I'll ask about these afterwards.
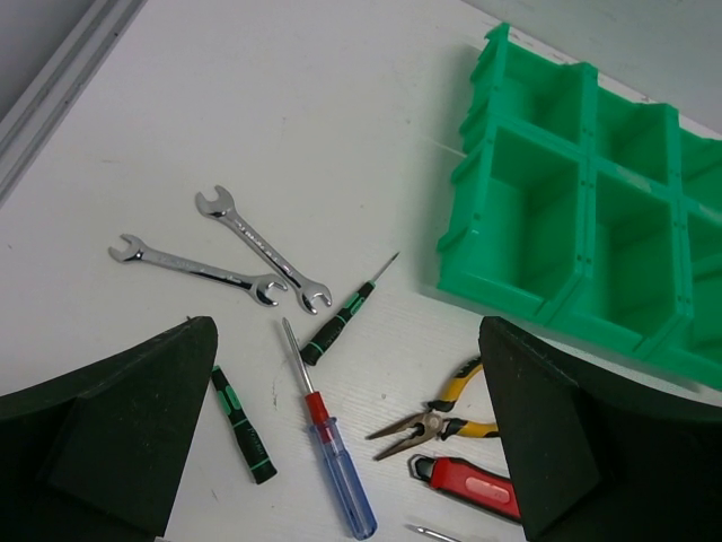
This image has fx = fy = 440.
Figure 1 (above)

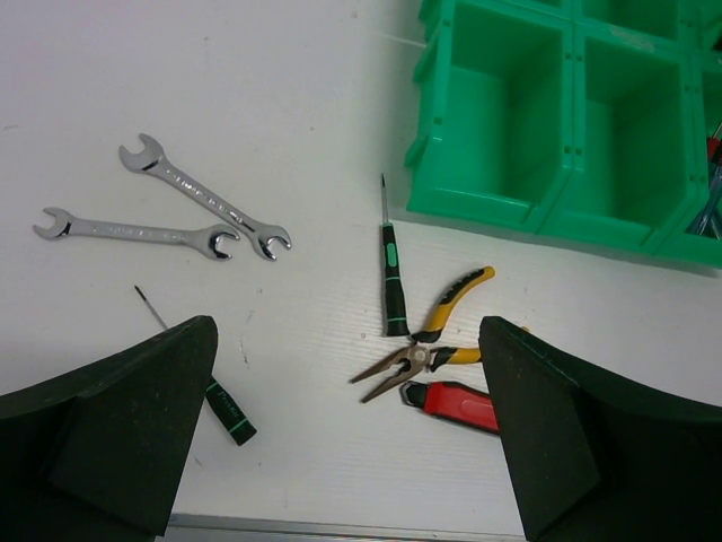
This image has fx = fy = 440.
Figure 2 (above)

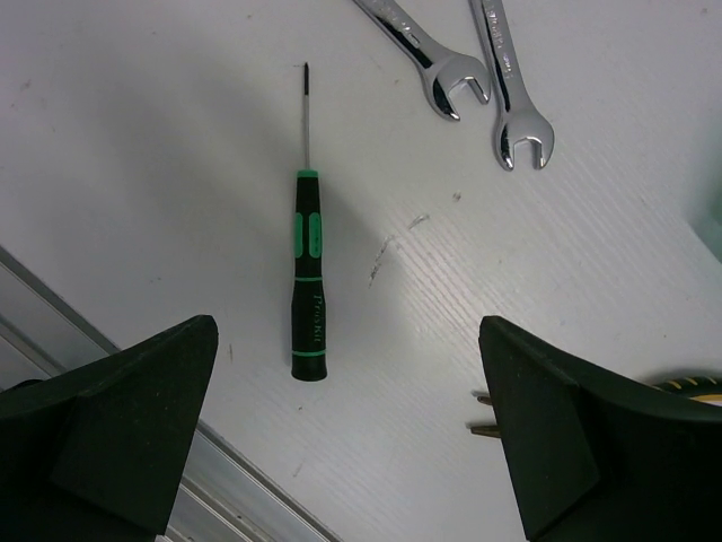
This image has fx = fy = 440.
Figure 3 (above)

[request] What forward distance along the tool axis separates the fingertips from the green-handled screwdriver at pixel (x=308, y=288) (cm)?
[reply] 4.1 cm
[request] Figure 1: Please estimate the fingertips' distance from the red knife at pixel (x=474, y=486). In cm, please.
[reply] 29.3 cm
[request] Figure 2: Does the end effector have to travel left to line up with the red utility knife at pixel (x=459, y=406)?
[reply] no
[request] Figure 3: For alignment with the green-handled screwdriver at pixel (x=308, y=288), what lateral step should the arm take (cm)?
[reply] left by 1.9 cm
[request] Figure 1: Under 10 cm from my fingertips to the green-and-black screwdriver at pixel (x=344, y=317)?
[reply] no
